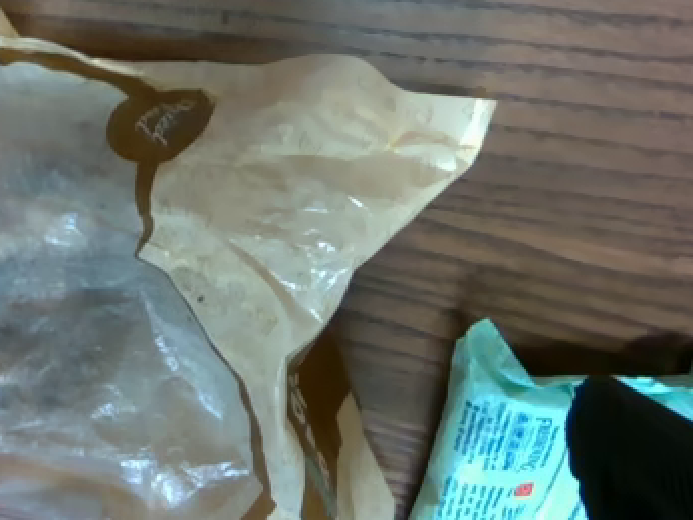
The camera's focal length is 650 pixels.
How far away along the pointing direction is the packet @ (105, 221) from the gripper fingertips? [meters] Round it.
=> Approx. 0.05m
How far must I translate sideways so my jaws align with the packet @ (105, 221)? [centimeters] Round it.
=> Left: 3cm
